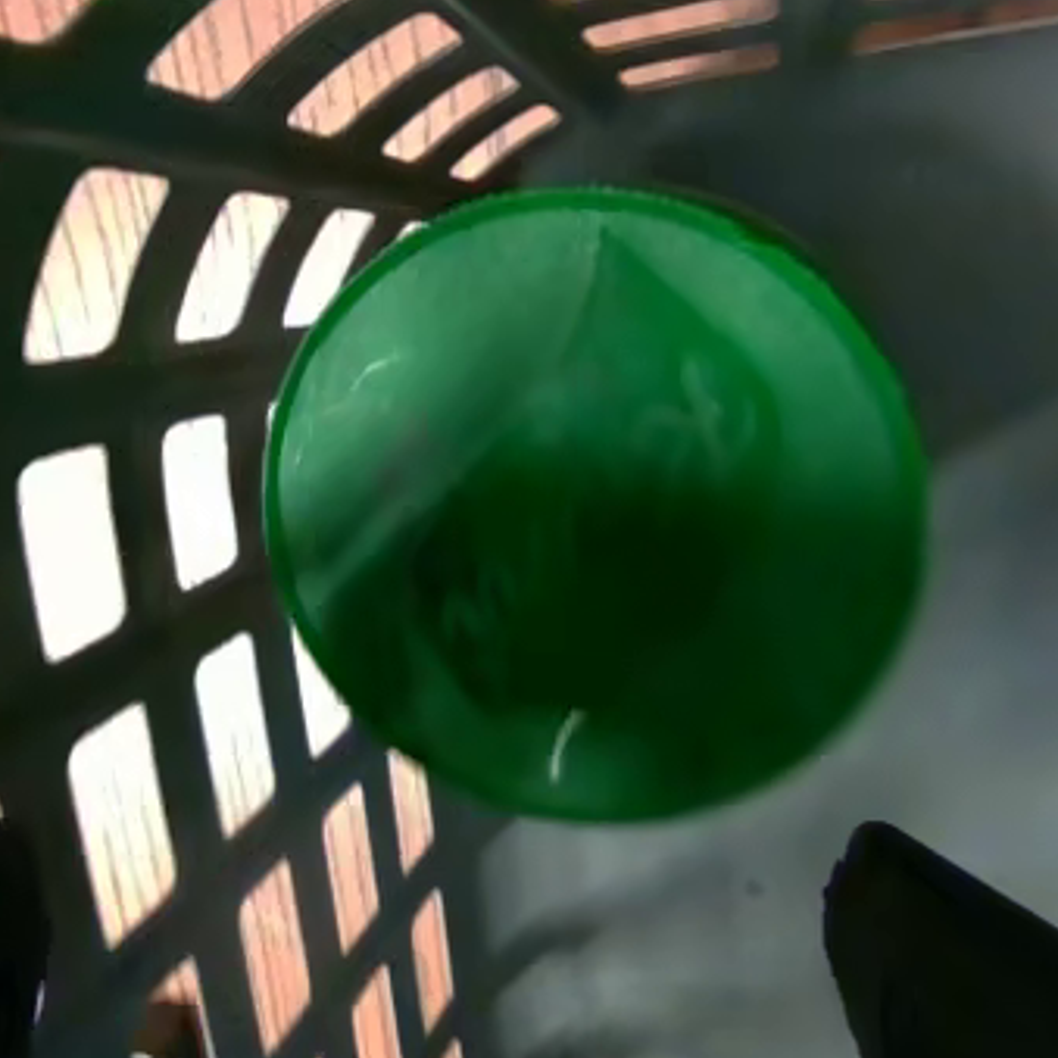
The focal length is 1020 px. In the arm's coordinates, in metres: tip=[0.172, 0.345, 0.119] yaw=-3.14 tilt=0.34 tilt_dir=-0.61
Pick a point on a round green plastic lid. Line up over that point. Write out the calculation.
Round green plastic lid: pixel (597, 469)
Going straight down, the gripper lands at: (461, 791)
Gap right in the image ≈ 0.012 m
Gap up in the image ≈ 0.036 m
Image right, in the arm's axes = (cos(yaw), sin(yaw)) = (cos(-3.14), sin(-3.14)) = (-1.000, -0.002)
Image up, in the arm's axes = (-sin(yaw), cos(yaw)) = (0.002, -1.000)
Move = gap right × image right + gap up × image up = 0.012 × (-1.000, -0.002) + 0.036 × (0.002, -1.000) = (-0.012, -0.036) m
New position = tip + move = (0.172, 0.345) + (-0.012, -0.036) = (0.160, 0.309) m
Length of the move = √((-0.012)² + (-0.036)²) = 0.038 m
Already lined up (within 0.02 m)? 0.038 ≥ 0.02, so no
